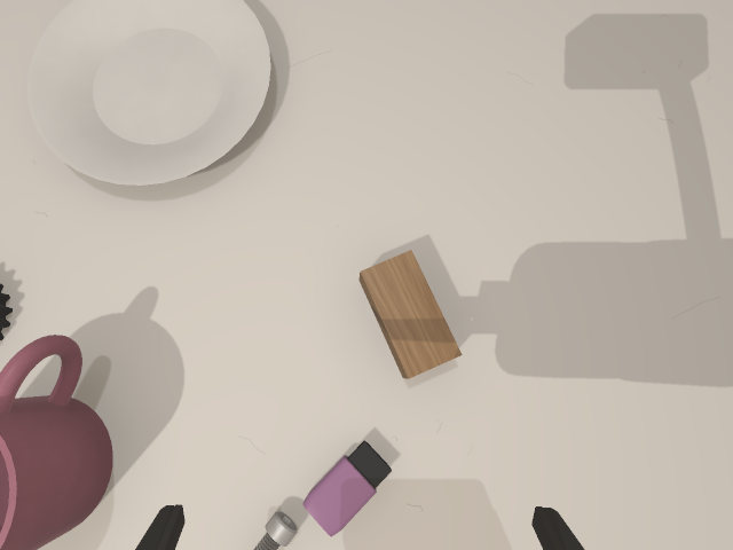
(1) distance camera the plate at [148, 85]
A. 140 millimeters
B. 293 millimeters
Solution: B
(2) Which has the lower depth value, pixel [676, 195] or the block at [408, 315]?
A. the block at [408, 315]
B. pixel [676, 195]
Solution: A
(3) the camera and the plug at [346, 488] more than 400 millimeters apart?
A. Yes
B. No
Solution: B
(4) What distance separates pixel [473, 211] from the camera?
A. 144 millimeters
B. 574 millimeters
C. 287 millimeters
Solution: C
